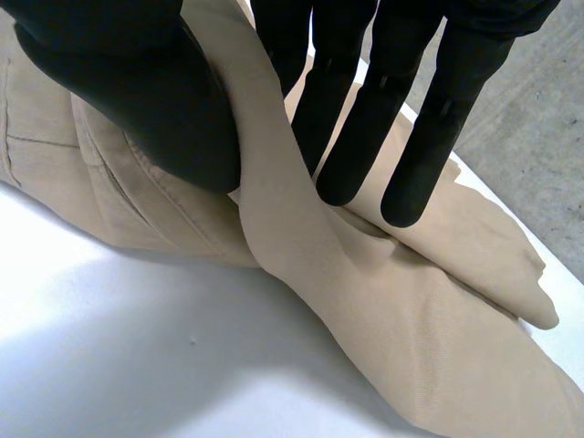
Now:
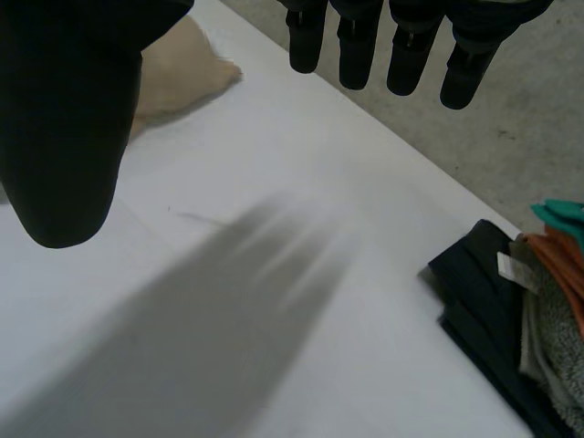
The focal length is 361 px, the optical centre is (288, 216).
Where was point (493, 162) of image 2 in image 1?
out of view
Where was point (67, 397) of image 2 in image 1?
out of view
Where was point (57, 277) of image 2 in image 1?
out of view
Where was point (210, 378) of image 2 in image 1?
out of view
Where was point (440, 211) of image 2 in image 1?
out of view
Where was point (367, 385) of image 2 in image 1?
out of view
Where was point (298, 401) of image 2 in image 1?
out of view
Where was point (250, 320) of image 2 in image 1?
out of view
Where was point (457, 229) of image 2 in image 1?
out of view
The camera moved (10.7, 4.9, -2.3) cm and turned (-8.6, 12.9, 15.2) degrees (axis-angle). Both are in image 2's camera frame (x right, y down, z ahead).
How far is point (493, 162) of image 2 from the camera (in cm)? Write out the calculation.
Match in image 1: out of view, so can't triangulate
Estimated depth ≈ 61.4 cm
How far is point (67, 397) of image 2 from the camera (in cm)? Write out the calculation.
Match in image 1: out of view, so can't triangulate
Estimated depth ≈ 14.7 cm
